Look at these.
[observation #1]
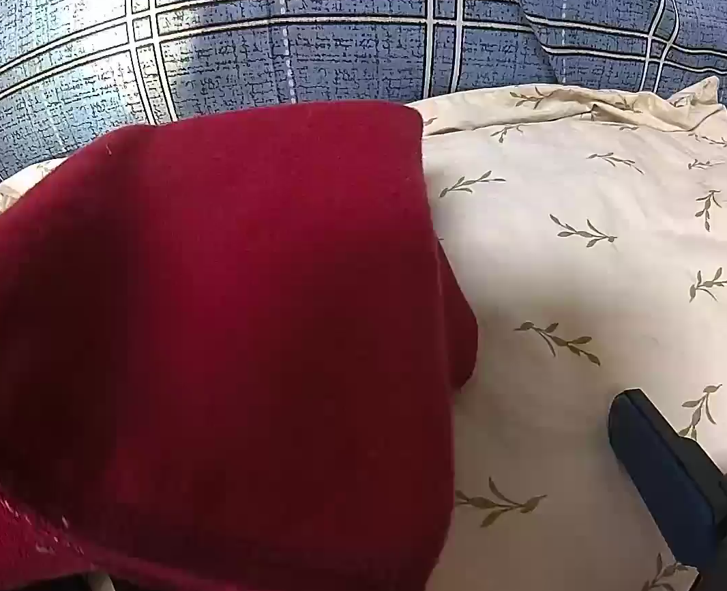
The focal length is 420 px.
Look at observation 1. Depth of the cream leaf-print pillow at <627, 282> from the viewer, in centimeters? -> 11.7 centimeters.
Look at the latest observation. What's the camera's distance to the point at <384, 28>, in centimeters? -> I'd say 16.5 centimeters.
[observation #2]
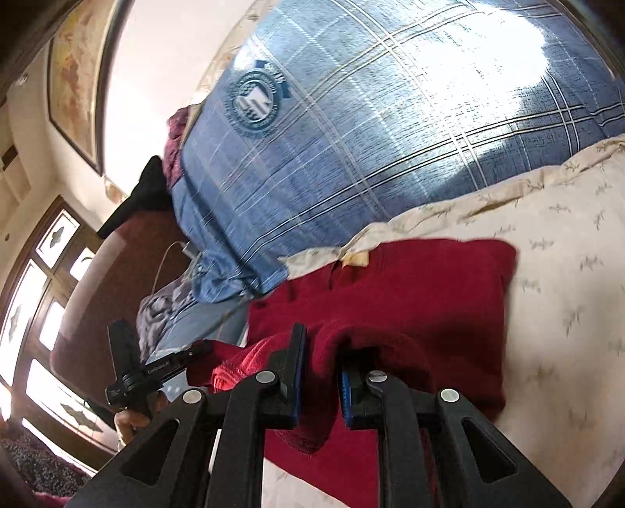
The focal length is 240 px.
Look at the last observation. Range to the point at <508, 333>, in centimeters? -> Somewhere near 13.0 centimeters.
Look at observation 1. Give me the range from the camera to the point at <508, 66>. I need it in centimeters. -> Around 17.8 centimeters.
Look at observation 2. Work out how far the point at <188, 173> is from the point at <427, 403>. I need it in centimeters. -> About 67.8 centimeters, straight-line.
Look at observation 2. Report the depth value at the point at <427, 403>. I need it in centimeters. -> Estimated at 6.5 centimeters.
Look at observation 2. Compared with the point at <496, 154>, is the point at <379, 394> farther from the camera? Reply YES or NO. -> NO
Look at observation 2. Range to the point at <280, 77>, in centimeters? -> 28.5 centimeters, roughly.
